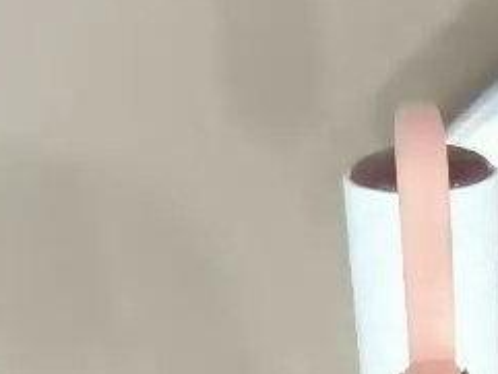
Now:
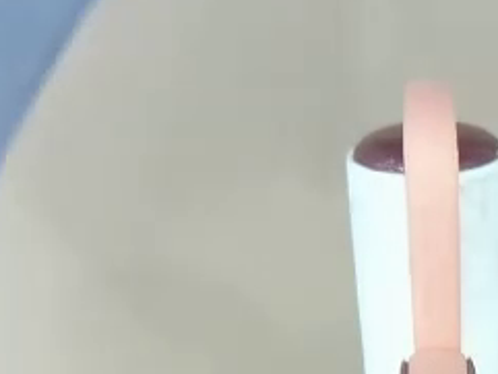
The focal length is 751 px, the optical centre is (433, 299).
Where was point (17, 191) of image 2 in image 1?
out of view
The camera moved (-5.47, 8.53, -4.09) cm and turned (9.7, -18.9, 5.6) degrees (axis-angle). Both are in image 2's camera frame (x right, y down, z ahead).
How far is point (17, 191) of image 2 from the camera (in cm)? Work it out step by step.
Same point in image 1: out of view, so can't triangulate
Estimated depth ≈ 47.0 cm
